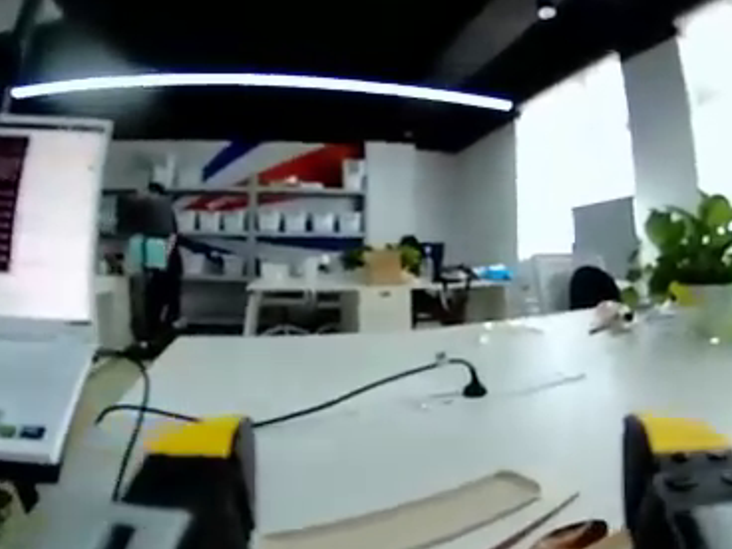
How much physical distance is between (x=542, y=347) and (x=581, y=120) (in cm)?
327.9

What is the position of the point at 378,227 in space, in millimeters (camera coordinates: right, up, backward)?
(167, 613, -5450)

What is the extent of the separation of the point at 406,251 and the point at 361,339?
2.37 metres

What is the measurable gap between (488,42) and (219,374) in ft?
11.46

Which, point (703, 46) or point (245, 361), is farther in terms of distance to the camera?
point (703, 46)

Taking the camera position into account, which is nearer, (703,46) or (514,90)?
(703,46)

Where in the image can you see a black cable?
[331, 402]

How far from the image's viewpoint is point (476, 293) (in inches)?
137.12

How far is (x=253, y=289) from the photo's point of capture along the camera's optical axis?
3124mm

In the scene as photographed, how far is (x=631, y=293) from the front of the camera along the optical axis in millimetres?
926

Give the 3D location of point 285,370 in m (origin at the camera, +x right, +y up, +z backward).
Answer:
(-0.156, -0.182, -0.764)

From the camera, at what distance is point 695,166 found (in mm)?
2072

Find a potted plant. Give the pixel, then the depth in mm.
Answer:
(699, 263), 747 mm

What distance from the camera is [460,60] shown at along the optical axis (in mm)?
3502

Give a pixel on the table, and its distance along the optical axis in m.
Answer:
[589,402], 0.500 m

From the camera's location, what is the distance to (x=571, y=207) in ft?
10.50

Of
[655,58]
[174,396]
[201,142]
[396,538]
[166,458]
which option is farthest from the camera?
[201,142]

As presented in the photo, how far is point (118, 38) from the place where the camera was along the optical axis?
9.414 feet

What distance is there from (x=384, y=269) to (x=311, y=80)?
184.8 cm

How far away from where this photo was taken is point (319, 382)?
0.68 meters
